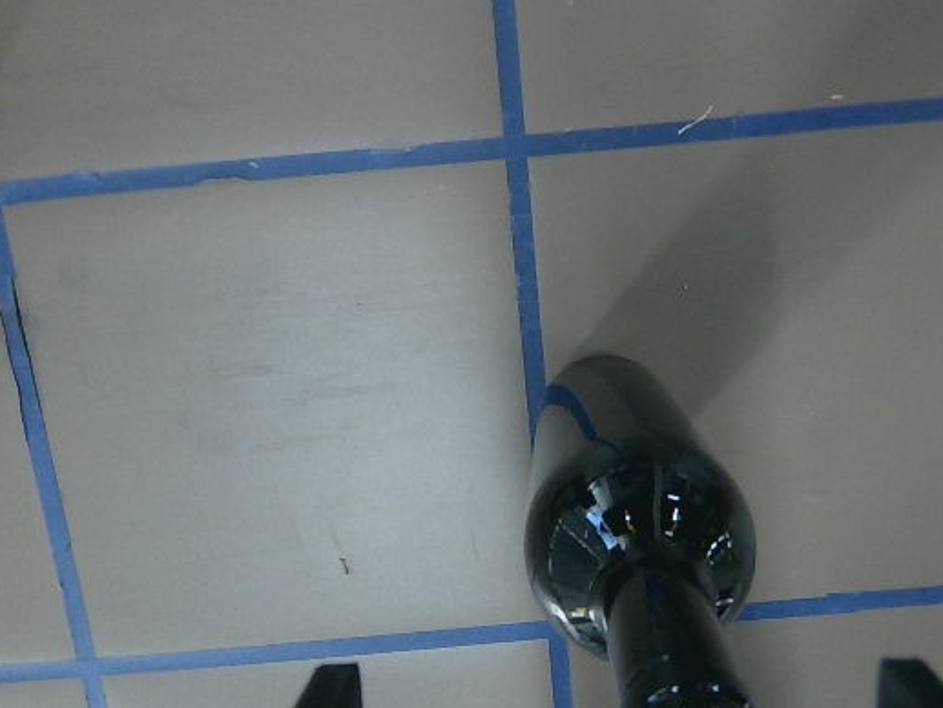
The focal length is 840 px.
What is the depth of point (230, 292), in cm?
39.1
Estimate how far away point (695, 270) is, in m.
0.392
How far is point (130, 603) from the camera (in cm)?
42.3
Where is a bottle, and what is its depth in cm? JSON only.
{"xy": [639, 542], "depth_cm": 23.5}
